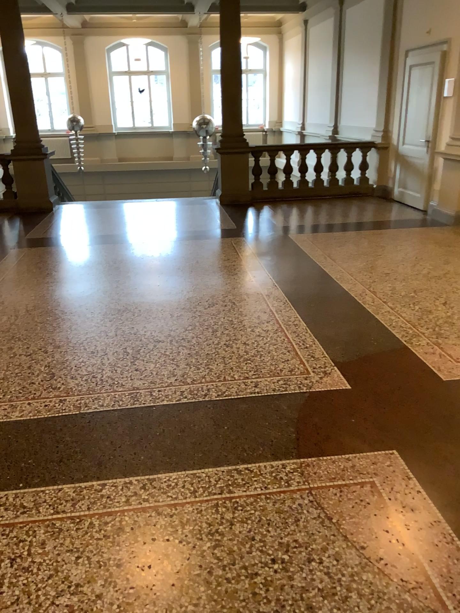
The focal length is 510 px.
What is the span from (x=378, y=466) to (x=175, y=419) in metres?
1.01

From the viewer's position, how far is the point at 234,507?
6.62 ft

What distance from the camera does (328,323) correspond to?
3730 mm

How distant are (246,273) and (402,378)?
2223 mm

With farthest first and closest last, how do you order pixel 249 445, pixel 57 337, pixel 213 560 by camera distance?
pixel 57 337, pixel 249 445, pixel 213 560

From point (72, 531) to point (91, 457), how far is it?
43 cm

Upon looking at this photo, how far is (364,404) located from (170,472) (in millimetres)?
1099

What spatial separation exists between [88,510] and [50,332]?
1890mm

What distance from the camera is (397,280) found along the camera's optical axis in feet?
15.2

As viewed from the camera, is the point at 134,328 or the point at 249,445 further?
the point at 134,328

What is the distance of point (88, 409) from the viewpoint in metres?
2.70

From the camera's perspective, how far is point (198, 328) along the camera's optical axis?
145 inches

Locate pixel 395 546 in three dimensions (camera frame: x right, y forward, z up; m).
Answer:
(0.60, 1.83, -0.88)

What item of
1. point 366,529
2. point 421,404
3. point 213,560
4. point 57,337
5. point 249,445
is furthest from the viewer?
point 57,337

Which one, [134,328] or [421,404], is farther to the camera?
[134,328]

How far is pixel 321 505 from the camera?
2.02 metres

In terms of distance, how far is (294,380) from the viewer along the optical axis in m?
2.95

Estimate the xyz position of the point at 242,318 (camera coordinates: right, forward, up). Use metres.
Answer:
(0.10, 3.84, -0.14)

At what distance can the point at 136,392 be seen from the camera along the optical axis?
286cm

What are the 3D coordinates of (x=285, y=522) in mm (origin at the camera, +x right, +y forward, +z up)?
(214, 1939, -846)

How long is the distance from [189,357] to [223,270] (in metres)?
1.83

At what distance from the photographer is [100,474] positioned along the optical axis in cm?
221
